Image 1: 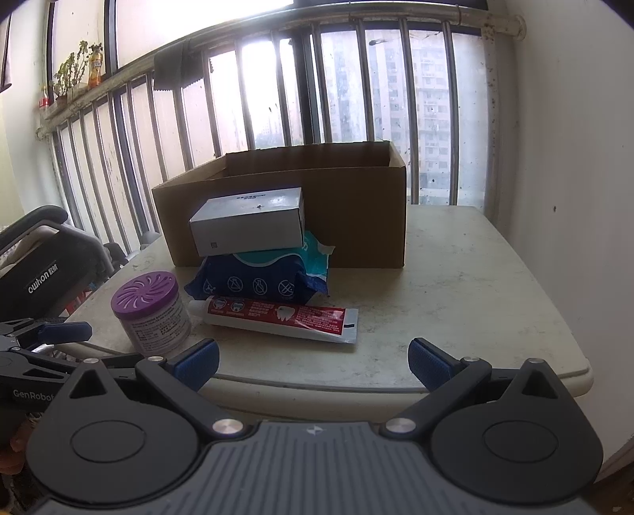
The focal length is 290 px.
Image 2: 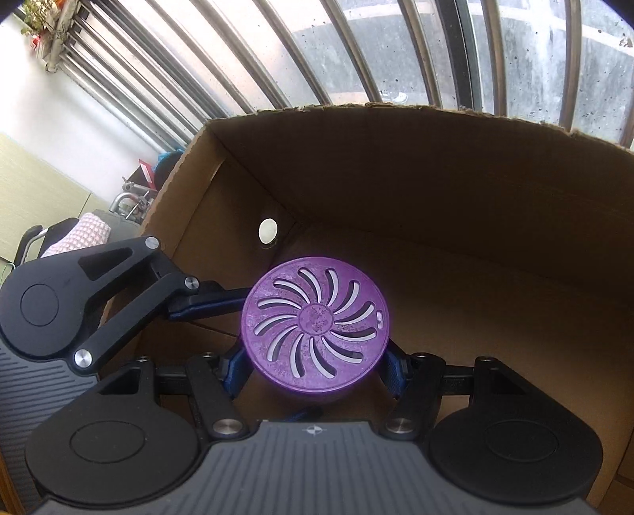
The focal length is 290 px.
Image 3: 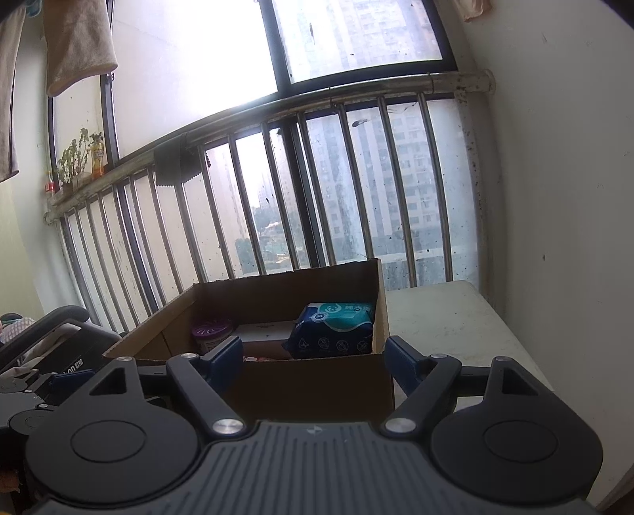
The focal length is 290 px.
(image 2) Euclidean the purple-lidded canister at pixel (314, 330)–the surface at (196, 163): 5.6 in
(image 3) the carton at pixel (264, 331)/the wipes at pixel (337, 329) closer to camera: the wipes
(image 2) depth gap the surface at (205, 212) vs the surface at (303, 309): 3.0 in
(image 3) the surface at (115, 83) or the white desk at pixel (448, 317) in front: the white desk at pixel (448, 317)
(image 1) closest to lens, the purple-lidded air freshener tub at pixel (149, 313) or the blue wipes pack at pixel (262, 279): the purple-lidded air freshener tub
